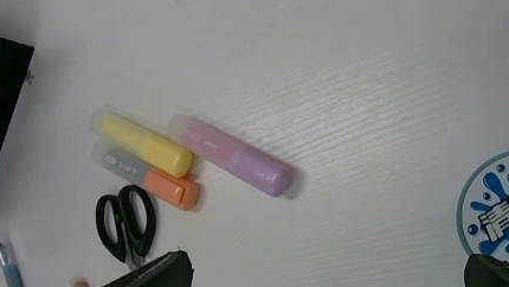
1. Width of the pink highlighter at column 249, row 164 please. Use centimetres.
It measures about 2.3 cm.
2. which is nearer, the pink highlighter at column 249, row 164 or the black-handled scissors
The pink highlighter is closer to the camera.
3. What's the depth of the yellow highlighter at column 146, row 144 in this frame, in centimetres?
It's roughly 37.8 cm from the lens.
